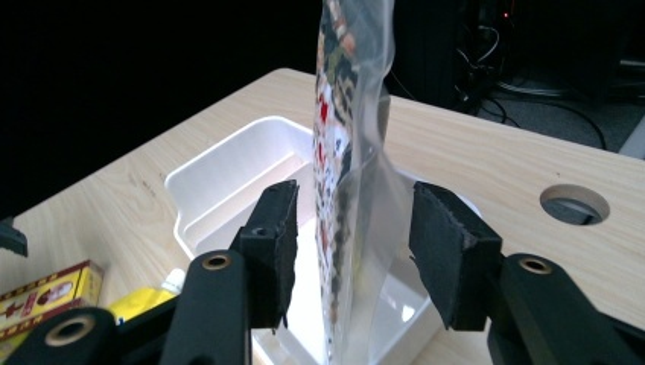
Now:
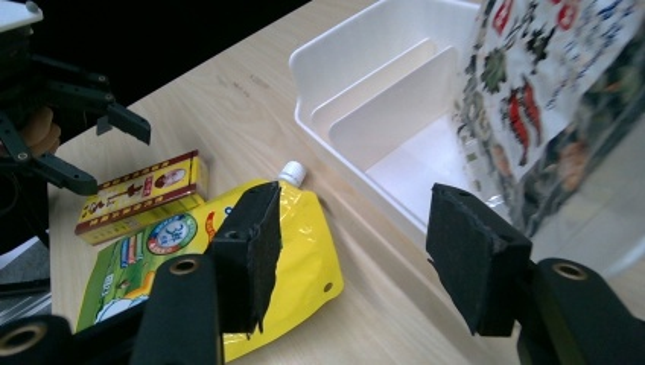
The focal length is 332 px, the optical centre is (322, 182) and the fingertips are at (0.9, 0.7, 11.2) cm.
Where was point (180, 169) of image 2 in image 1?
[67, 282]
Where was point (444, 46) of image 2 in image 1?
[306, 160]
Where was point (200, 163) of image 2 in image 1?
[90, 273]
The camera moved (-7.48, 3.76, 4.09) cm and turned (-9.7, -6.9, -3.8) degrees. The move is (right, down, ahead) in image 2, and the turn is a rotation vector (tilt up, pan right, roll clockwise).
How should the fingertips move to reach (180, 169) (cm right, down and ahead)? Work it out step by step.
Same point in image 1: (67, 282)
Lens distortion: small
Without the rotation = (67, 282) rotated by (9.7, 6.9, 3.8) degrees = (128, 204)
Parallax in x = 128 - 180 = -52 px
Pixels from centre = 128 - 322 = -194 px
Depth = (focal length * move right - pixels from centre * move ahead) / parallax = (332 * (-7.48) - (-194) * 4.09) / (-52) = (-2483.36 - (-793.46)) / (-52) = -1689.9 / (-52) = 32.5 cm
Right of the camera = (x - centre x) * depth / focal length = (180 - 322) * 32.5 / 332 = -13.9 cm
Down from the camera = (y - centre y) * depth / focal length = (169 - 182) * 32.5 / 332 = -1.3 cm
From the fingertips = (right, down, depth) - fingertips = (-13.9, -1.3, 32.5) - (0.9, 0.7, 11.2) = (-14.8, -2.0, 21.3) cm
Is that point where the fingertips would close? no
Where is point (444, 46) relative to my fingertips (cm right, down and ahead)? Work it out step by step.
Same point in image 1: (306, 160)
Lens distortion: small
Without the rotation = (306, 160) rotated by (9.7, 6.9, 3.8) degrees = (350, 103)
Parallax in x = 350 - 444 = -94 px
Pixels from centre = 350 - 322 = 28 px
Depth = (focal length * move right - pixels from centre * move ahead) / parallax = (332 * (-7.48) - 28 * 4.09) / (-94) = (-2483.36 - 114.52) / (-94) = -2597.88 / (-94) = 27.6 cm
Right of the camera: about 10.3 cm
Down from the camera: about -11.5 cm
From the fingertips = (right, down, depth) - fingertips = (10.3, -11.5, 27.6) - (0.9, 0.7, 11.2) = (9.4, -12.2, 16.4) cm
Is that point where the fingertips would close? no
